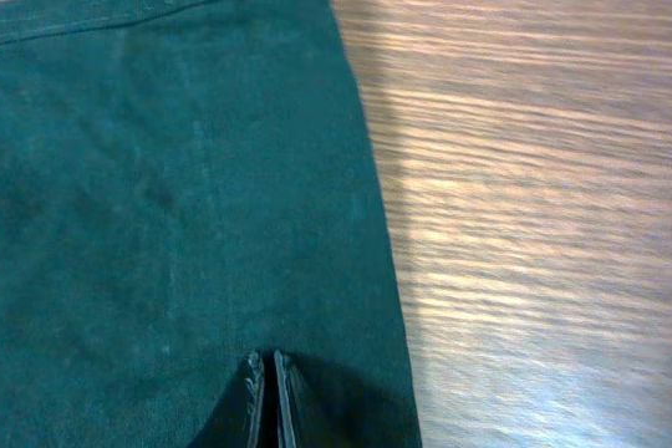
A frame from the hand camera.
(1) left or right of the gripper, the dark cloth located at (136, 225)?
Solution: left
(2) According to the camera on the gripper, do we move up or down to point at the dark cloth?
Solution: up
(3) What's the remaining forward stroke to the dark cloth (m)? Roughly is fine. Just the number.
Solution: 0.03
